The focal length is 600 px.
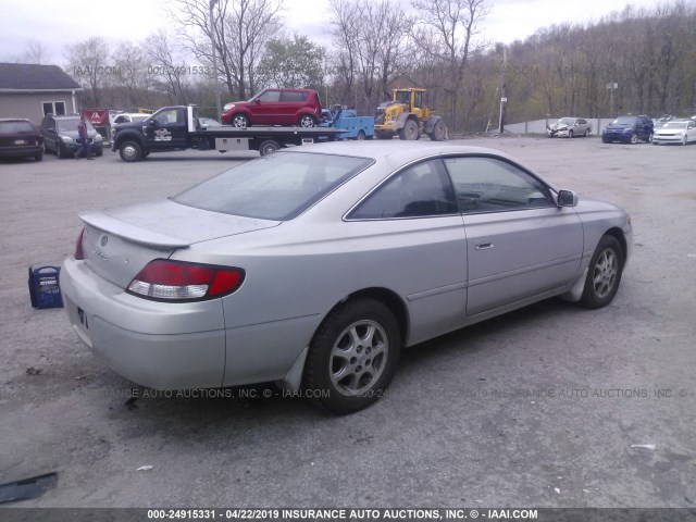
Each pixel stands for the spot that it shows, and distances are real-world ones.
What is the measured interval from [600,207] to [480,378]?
2223 millimetres

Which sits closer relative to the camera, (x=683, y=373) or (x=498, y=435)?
(x=498, y=435)

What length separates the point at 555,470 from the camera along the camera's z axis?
9.71 feet

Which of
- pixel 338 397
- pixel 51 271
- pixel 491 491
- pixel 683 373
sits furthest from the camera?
pixel 51 271

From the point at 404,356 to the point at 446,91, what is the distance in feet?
168

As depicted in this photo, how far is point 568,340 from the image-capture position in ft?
15.2

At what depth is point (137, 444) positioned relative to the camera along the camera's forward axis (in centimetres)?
319

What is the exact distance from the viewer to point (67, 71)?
61.3 m

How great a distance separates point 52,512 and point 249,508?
86 cm

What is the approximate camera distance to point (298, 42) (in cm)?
5044

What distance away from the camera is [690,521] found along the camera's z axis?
259 centimetres

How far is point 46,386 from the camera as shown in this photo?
3832 mm

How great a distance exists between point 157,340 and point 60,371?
65.4 inches

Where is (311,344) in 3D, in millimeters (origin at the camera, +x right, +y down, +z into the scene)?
(-198, 451, 3250)

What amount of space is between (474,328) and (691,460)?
6.71 ft

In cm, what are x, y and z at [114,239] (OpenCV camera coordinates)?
(-128, -12, 328)

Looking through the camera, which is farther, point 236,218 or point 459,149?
point 459,149

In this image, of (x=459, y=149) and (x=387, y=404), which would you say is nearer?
(x=387, y=404)

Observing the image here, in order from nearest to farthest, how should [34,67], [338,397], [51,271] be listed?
1. [338,397]
2. [51,271]
3. [34,67]

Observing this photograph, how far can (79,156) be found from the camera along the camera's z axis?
24641 mm

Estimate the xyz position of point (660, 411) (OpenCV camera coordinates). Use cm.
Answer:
(185, 89, 354)

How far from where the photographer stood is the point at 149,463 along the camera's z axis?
9.86 ft

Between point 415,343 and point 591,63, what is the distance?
60413 millimetres
